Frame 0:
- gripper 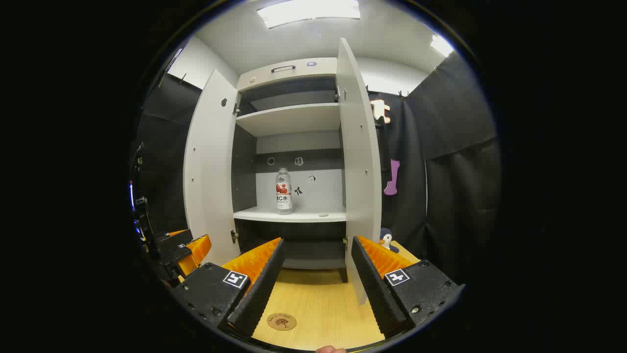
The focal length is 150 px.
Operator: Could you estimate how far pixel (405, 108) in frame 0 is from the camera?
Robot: around 87.4 centimeters
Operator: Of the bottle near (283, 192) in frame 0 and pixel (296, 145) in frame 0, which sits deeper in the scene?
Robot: pixel (296, 145) in frame 0
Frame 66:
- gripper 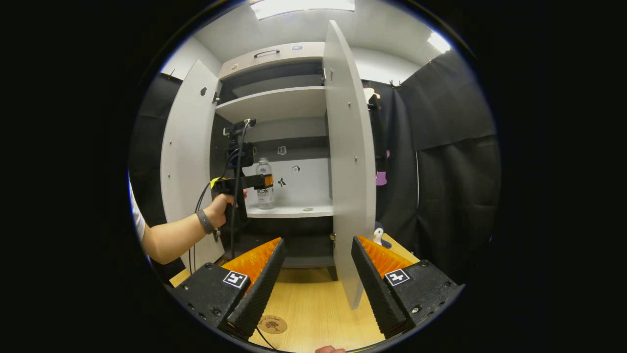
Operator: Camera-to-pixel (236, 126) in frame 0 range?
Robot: around 55.9 centimeters
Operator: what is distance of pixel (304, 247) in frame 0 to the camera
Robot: around 64.1 centimeters
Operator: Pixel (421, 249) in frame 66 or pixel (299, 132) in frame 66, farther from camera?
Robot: pixel (421, 249) in frame 66
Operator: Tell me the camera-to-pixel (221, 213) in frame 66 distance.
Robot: around 29.0 centimeters
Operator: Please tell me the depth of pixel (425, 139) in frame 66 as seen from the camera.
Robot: around 75.0 centimeters
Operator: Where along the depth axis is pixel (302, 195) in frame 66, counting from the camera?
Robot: around 74.4 centimeters
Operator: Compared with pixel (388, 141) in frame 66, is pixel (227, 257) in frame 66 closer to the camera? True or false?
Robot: true
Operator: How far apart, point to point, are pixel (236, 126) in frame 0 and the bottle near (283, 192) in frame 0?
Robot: around 42.0 centimeters
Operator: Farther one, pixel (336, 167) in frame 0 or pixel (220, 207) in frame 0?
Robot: pixel (336, 167) in frame 0
